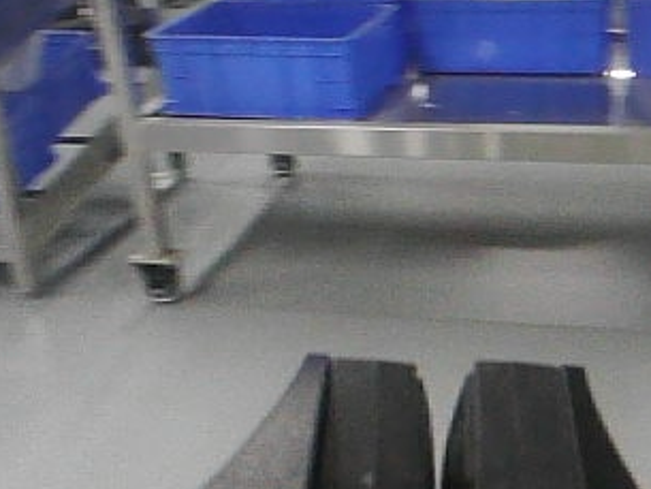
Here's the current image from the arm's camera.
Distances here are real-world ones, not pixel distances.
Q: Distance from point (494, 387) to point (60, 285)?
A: 7.8 feet
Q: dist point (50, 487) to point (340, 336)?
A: 2.0 feet
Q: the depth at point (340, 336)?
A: 6.8 feet
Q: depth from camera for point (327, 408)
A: 0.3 feet
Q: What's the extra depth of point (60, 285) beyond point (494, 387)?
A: 7.5 feet
